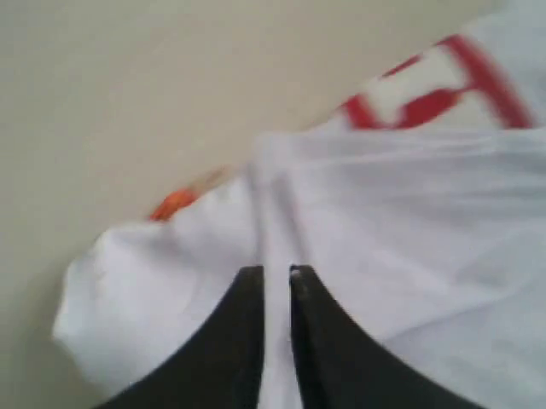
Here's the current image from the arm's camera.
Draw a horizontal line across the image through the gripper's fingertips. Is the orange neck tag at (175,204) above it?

Yes.

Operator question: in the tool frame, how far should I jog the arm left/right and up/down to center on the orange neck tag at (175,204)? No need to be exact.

Left 6 cm; down 3 cm.

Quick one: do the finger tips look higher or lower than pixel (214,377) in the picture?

Higher.

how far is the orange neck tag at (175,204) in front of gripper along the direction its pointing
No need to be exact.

14 cm.

